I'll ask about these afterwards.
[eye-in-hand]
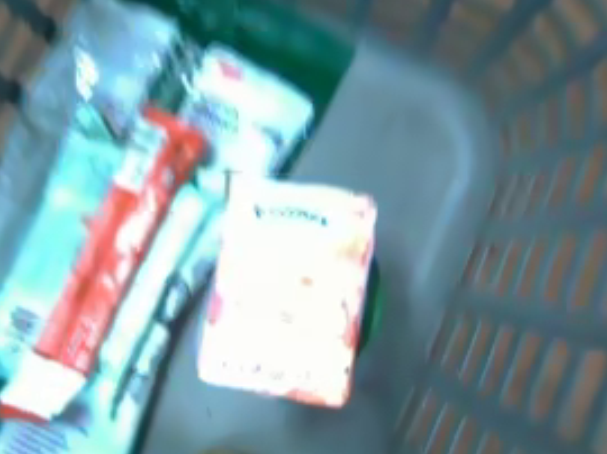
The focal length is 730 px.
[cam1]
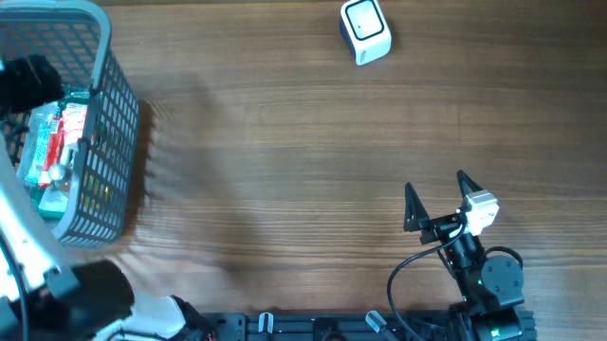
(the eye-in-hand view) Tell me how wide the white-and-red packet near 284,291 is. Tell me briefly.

The true width of the white-and-red packet near 284,291 is 0.051m.

